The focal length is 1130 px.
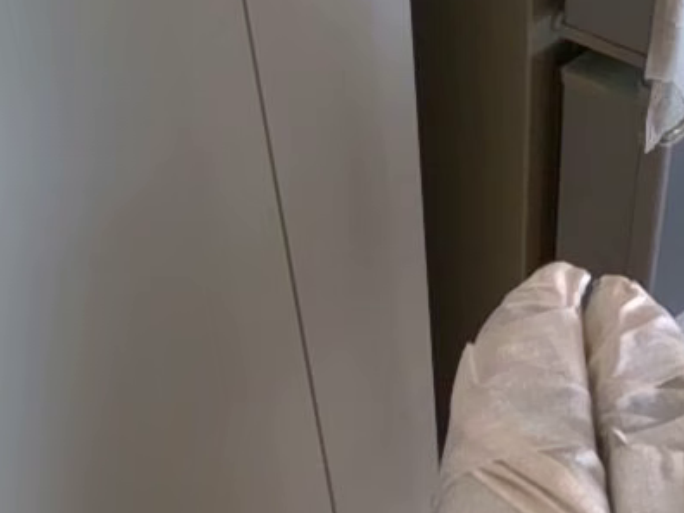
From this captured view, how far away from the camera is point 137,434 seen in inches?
15.41

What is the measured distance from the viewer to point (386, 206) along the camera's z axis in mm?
427

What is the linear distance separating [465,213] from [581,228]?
0.06 m

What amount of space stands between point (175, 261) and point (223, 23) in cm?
7.7

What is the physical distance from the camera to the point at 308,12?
35.4 cm

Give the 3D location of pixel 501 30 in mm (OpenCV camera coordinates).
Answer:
(58, -80, 412)

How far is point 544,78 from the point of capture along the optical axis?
1.371 ft

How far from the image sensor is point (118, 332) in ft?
1.19

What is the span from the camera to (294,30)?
0.35 metres

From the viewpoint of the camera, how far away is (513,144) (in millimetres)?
439

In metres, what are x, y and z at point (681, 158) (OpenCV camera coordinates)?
(0.119, -0.035, 0.393)

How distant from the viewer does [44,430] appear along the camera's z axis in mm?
362

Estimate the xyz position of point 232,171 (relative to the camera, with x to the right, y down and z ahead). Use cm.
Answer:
(-3.3, -2.6, 36.5)

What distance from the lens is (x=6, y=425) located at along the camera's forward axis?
35.0cm

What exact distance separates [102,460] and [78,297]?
0.226 ft

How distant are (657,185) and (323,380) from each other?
151 millimetres

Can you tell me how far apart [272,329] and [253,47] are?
4.33 inches

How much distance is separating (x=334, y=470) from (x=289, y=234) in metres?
0.14
